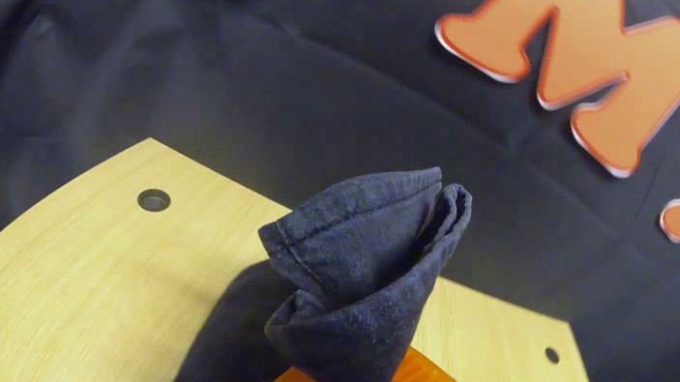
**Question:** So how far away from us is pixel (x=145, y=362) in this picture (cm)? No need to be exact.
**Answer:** 25 centimetres.

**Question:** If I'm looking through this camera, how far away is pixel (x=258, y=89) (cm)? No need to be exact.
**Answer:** 47 centimetres.

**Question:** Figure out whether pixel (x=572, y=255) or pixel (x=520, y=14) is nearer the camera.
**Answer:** Pixel (x=520, y=14).

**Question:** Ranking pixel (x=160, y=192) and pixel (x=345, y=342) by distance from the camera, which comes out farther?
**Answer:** Pixel (x=160, y=192).

